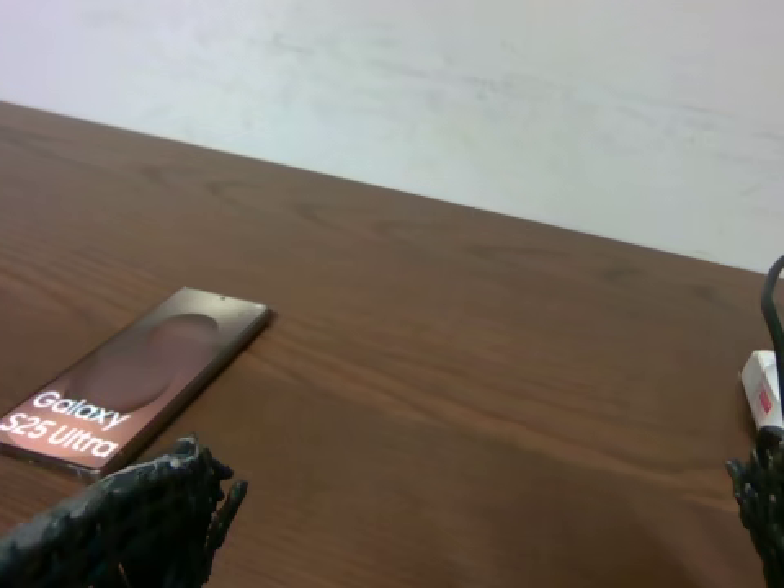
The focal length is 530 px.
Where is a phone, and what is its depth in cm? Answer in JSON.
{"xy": [87, 422], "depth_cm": 27.8}
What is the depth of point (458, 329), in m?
0.41
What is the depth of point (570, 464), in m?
0.31
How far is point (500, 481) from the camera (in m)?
0.29
